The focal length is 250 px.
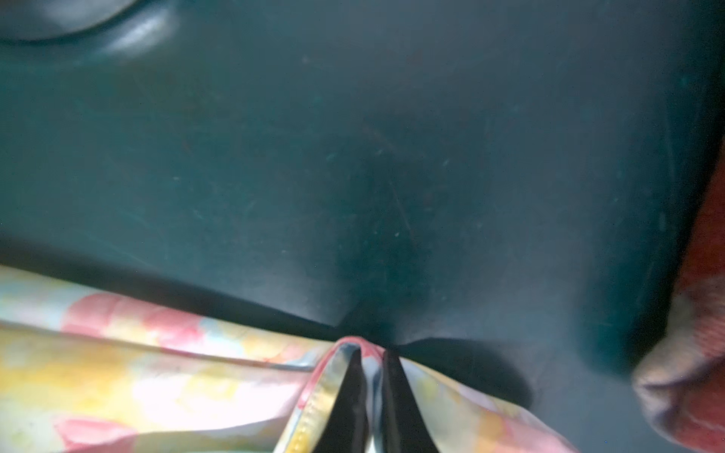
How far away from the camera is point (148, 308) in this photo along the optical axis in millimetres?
91

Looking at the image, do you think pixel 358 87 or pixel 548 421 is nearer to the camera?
pixel 358 87

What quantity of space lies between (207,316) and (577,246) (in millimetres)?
148

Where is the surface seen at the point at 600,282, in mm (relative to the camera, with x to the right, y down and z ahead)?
(94, 22, 101)

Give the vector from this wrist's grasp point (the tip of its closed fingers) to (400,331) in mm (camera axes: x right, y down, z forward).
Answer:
(14, -10, 9)

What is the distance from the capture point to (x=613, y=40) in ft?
0.291

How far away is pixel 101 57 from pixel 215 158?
0.158ft

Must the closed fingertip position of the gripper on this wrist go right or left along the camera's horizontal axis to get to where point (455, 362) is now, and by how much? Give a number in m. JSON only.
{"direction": "right", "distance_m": 0.037}

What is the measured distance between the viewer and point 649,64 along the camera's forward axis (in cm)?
9.0

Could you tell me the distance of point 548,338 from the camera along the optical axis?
0.343 ft

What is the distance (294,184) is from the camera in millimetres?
94

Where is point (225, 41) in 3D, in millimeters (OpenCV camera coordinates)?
(-48, -58, 87)

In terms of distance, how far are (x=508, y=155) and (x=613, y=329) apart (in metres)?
0.081

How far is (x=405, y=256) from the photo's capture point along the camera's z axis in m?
0.099

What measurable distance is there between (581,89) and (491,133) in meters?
0.035

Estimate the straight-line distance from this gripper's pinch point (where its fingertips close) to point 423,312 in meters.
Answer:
0.030

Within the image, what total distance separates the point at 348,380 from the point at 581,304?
96mm

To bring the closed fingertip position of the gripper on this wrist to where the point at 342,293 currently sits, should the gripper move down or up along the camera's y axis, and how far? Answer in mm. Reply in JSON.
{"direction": "up", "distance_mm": 25}

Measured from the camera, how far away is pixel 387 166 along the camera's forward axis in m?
0.094

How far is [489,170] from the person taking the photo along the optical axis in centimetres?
9.5

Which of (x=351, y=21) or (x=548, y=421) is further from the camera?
(x=548, y=421)

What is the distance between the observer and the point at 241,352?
9.3 centimetres

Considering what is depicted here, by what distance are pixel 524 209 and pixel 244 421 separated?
129mm

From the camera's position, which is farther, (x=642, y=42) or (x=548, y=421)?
(x=548, y=421)

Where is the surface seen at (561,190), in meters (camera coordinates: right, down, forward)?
(0.075, -0.012, 0.096)
